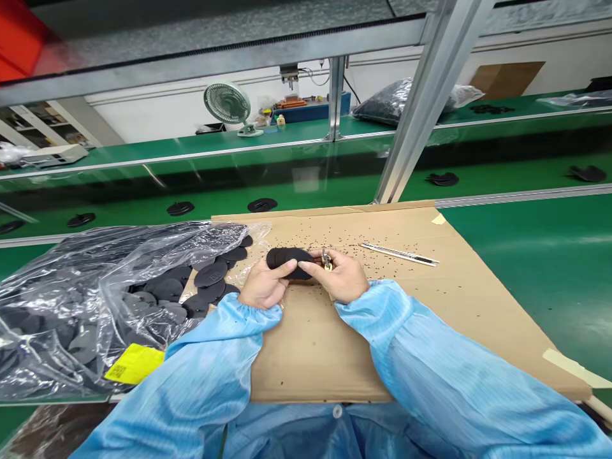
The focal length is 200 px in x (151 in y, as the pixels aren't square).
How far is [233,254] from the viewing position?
17.03 inches

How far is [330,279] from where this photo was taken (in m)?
0.28

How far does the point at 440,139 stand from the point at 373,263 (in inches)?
46.49

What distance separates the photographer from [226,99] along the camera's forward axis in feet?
2.95

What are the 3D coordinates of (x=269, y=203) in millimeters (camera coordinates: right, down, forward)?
(-112, -104, 586)

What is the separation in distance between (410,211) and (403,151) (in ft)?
0.63

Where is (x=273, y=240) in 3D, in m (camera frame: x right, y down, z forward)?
(-0.077, 0.034, 0.459)

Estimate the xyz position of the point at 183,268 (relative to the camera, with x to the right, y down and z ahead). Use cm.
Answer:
(-25.9, 11.0, 40.0)

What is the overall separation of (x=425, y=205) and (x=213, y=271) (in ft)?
1.68

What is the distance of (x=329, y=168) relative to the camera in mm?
1085

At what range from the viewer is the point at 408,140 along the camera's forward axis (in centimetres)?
35.3

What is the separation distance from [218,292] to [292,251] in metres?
0.19

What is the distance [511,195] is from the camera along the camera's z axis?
50.9 centimetres

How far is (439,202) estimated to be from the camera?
1.605ft

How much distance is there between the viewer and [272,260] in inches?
13.20

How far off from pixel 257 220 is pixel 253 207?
0.09 meters

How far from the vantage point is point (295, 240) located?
45.8cm
